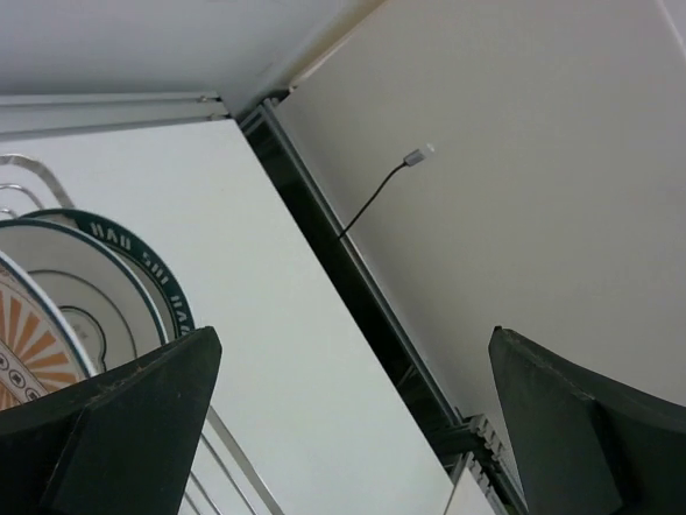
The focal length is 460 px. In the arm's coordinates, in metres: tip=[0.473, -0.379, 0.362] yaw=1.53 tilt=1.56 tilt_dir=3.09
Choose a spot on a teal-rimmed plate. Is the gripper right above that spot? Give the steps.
Teal-rimmed plate: at (141, 251)
Going straight down, the gripper lands at: (11, 510)
Error right in the image ≈ -0.029 m, ignoring height (the point only appears right of the landing spot because of the viewpoint)
Error up in the image ≈ 0.127 m
Image right, in the arm's axes = (cos(yaw), sin(yaw)) = (cos(1.53), sin(1.53)) = (0.041, 0.999)
Image up, in the arm's axes = (-sin(yaw), cos(yaw)) = (-0.999, 0.041)
Move = error right · image right + error up · image up = -0.029 · (0.041, 0.999) + 0.127 · (-0.999, 0.041) = (-0.128, -0.024) m
Goal = tip + move = (0.473, -0.379) + (-0.128, -0.024) = (0.345, -0.403) m
Distance to move = √((-0.128)² + (-0.024)²) = 0.130 m
Lined up (within 0.02 m)? 0.130 ≥ 0.02, so no
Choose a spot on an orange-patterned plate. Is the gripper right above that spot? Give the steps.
Orange-patterned plate: at (21, 344)
Going straight down, the gripper lands at: (11, 510)
Error right in the image ≈ -0.072 m, ignoring height (the point only appears right of the landing spot because of the viewpoint)
Error up in the image ≈ 0.000 m
Image right, in the arm's axes = (cos(yaw), sin(yaw)) = (cos(1.53), sin(1.53)) = (0.041, 0.999)
Image up, in the arm's axes = (-sin(yaw), cos(yaw)) = (-0.999, 0.041)
Move = error right · image right + error up · image up = -0.072 · (0.041, 0.999) + 0.000 · (-0.999, 0.041) = (-0.003, -0.072) m
Goal = tip + move = (0.473, -0.379) + (-0.003, -0.072) = (0.470, -0.451) m
Distance to move = √((-0.003)² + (-0.072)²) = 0.072 m
Lined up (within 0.02 m)? 0.072 ≥ 0.02, so no
